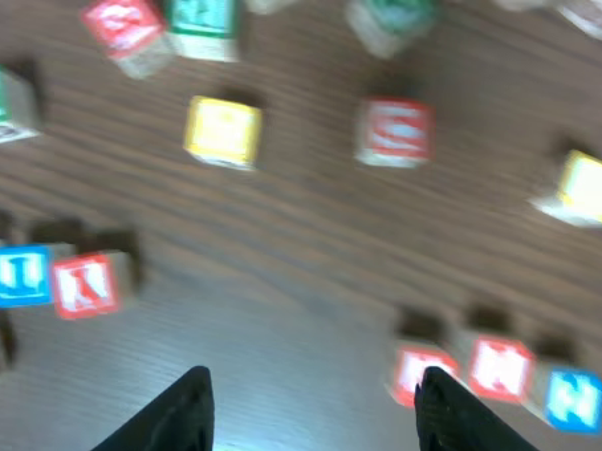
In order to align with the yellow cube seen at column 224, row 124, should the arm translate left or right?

left

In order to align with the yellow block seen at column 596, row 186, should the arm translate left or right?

right

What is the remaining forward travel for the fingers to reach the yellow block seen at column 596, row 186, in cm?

~16.1 cm

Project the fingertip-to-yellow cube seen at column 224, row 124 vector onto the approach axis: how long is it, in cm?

~16.1 cm

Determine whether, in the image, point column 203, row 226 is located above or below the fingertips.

above

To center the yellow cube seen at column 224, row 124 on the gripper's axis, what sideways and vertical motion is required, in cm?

4.6 cm to the left, 2.7 cm up

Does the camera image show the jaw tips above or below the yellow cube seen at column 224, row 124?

below

